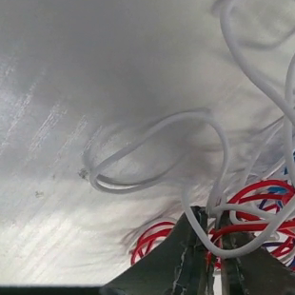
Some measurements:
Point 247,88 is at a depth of 12.4 cm.
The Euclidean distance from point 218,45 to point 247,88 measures 2.6 cm.
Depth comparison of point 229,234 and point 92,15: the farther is point 229,234.
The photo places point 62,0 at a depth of 8.1 cm.
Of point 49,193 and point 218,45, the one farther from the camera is point 49,193.
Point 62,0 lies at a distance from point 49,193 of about 7.3 cm.
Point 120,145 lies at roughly 12.8 cm from the camera.
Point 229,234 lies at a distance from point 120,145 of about 4.4 cm.
